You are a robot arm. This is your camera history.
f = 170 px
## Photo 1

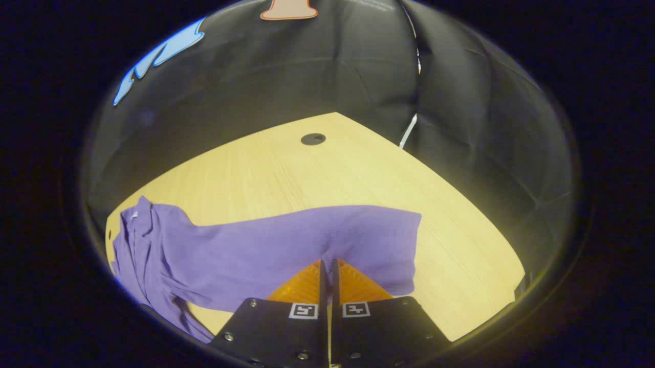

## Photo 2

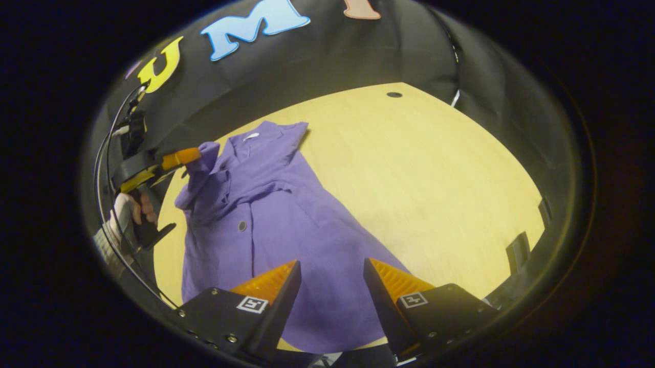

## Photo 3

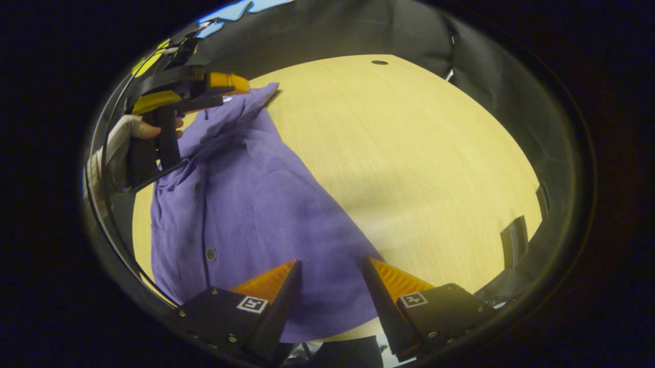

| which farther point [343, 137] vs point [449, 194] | Point [343, 137] |
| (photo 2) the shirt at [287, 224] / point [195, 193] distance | 0.25 metres |
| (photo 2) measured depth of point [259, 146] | 0.42 metres |
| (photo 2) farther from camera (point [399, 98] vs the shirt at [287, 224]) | Point [399, 98] |
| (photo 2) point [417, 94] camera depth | 0.45 metres |
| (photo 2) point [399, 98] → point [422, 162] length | 0.35 metres |
